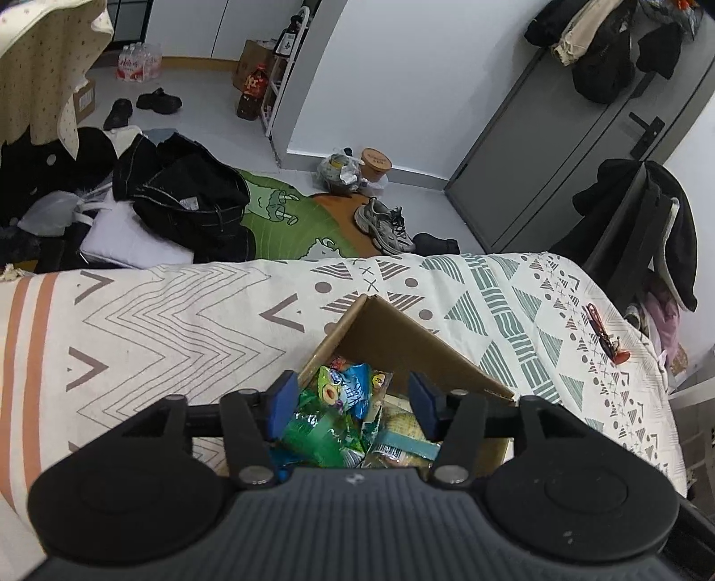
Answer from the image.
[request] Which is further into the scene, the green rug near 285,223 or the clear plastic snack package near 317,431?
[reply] The more distant is the green rug.
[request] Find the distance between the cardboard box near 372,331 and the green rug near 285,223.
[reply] Around 87.6 cm.
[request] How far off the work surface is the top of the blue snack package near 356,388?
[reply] Its top is 4.2 cm up.
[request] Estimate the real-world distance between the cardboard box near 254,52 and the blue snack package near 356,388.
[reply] approx 185.8 cm
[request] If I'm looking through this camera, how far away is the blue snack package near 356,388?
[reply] About 25.9 cm.
